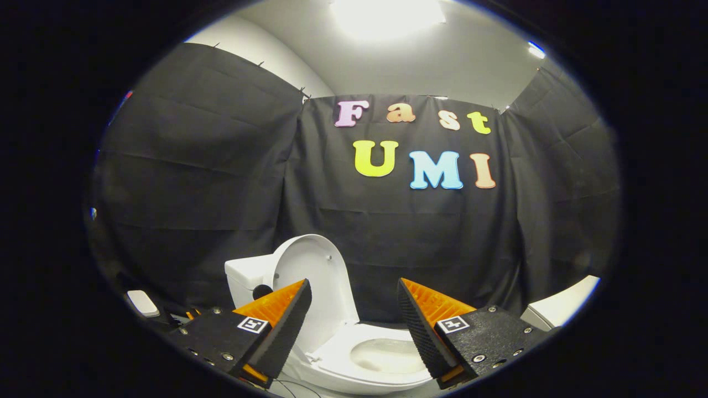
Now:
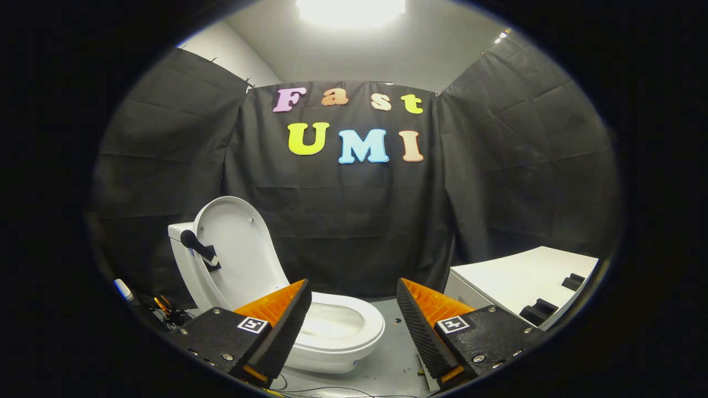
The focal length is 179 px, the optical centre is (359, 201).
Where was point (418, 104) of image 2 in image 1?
[485, 123]
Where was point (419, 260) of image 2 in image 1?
[479, 288]
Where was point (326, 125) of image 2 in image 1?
[395, 144]
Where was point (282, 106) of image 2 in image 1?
[345, 120]
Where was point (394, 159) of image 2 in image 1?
[467, 185]
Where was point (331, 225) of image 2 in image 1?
[400, 253]
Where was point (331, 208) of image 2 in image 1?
[401, 236]
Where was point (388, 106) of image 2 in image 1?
[457, 125]
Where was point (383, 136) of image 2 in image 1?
[455, 160]
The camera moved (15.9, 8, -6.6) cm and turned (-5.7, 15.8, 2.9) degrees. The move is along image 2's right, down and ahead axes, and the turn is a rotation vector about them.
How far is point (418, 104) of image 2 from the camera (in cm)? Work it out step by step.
Same point in image 1: (485, 123)
Lens distortion: too large to triangulate
Depth ≈ 126.4 cm
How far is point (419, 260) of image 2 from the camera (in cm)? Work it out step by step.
Same point in image 1: (479, 288)
Lens distortion: too large to triangulate
Depth ≈ 121.3 cm
